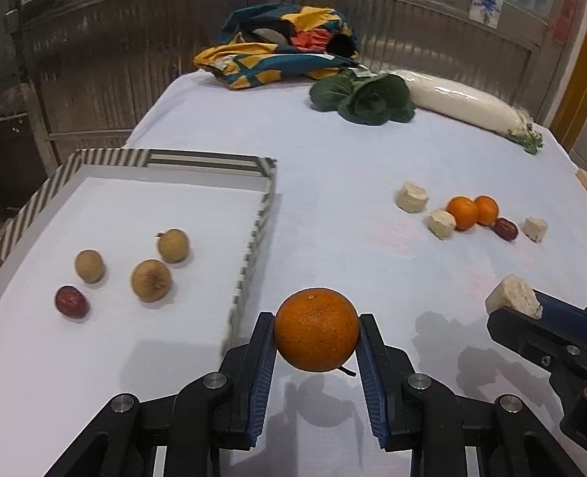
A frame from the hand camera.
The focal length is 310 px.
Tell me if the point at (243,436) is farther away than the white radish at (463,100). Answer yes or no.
No
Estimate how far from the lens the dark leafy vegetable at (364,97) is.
About 16.2 inches
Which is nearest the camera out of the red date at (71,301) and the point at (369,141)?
The red date at (71,301)
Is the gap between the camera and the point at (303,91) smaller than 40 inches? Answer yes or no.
Yes
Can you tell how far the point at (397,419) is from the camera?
About 2.6 inches
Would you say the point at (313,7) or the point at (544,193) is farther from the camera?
The point at (313,7)
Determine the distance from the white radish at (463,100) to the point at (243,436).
About 22.7 inches
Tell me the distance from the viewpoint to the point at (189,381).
About 6.3 inches
